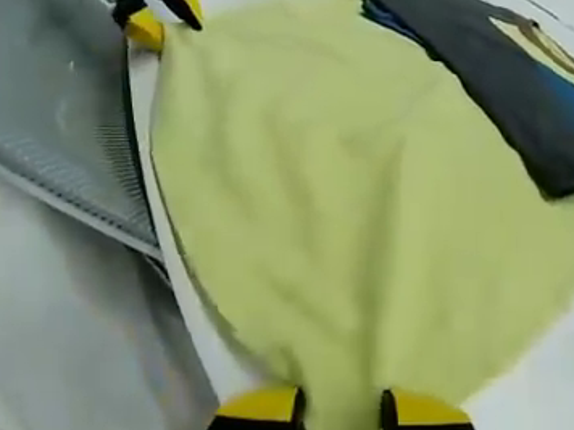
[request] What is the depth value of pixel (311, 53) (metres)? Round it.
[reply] approx. 0.24m
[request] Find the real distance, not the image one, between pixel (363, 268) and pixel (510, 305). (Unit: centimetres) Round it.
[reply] approx. 7cm
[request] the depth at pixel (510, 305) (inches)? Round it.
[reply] approx. 5in
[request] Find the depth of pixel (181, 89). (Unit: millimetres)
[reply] approx. 225mm
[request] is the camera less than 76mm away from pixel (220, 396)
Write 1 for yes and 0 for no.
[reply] 0
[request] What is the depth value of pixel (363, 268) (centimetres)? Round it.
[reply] approx. 14cm
